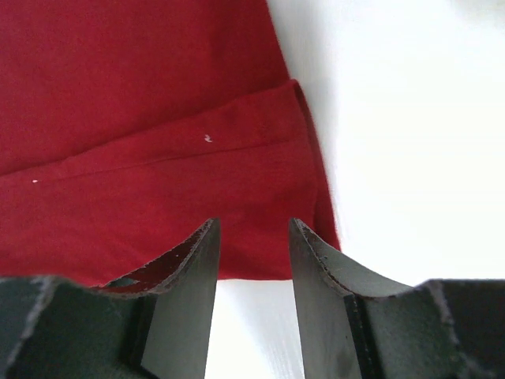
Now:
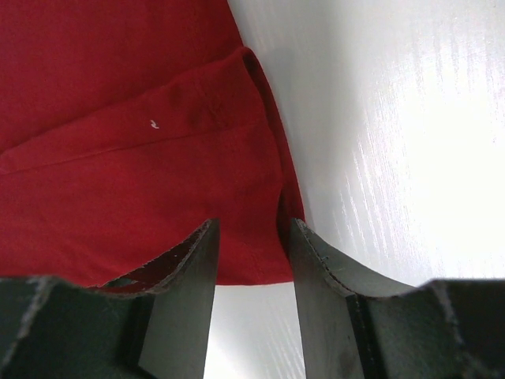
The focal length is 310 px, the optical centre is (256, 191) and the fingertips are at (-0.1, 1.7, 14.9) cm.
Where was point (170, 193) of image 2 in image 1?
[216, 198]
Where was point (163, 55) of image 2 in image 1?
[222, 82]
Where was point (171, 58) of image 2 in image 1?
[228, 84]
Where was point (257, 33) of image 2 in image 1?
[302, 68]
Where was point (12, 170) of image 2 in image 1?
[69, 175]
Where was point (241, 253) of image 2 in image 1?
[276, 250]
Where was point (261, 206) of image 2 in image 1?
[298, 210]
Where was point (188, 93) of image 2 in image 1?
[243, 113]
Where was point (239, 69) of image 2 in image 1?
[290, 96]
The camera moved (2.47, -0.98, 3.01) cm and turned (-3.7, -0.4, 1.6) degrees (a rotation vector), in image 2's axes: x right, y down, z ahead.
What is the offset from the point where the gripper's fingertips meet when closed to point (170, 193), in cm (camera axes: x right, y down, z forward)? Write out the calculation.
Same point in image 1: (216, 198)
Lens distortion: small
Corrected for the turn = (216, 198) rotated by (3.7, 0.4, -1.6) degrees = (218, 179)
Shift in x = 218 - 170 = 48 px
Pixels from centre = 218 - 256 = -38 px
Depth = (focal length × move right - pixels from centre × move ahead) / shift = (310 × 2.47 - (-38) × 3.01) / 48 = (765.7 - (-114.38)) / 48 = 880.08 / 48 = 18.3 cm
Right of the camera = (x - centre x) × depth / focal length = (170 - 256) × 18.3 / 310 = -5.1 cm
Down from the camera = (y - centre y) × depth / focal length = (193 - 191) × 18.3 / 310 = 0.1 cm
Offset = (right, down, depth) - fingertips = (-5.1, 0.1, 18.3) - (-0.1, 1.7, 14.9) = (-5.0, -1.6, 3.4) cm
Would the fingertips close on that exact spot? no
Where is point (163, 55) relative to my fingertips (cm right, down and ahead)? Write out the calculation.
Same point in image 1: (222, 82)
Lens distortion: small
Corrected for the turn = (222, 82) rotated by (3.7, 0.4, -1.6) degrees = (220, 60)
Shift in x = 220 - 163 = 57 px
Pixels from centre = 220 - 256 = -36 px
Depth = (focal length × move right - pixels from centre × move ahead) / shift = (310 × 2.47 - (-36) × 3.01) / 57 = (765.7 - (-108.36)) / 57 = 874.06 / 57 = 15.3 cm
Right of the camera = (x - centre x) × depth / focal length = (163 - 256) × 15.3 / 310 = -4.6 cm
Down from the camera = (y - centre y) × depth / focal length = (55 - 191) × 15.3 / 310 = -6.7 cm
Offset = (right, down, depth) - fingertips = (-4.6, -6.7, 15.3) - (-0.1, 1.7, 14.9) = (-4.5, -8.4, 0.4) cm
Would the fingertips close on that exact spot? no
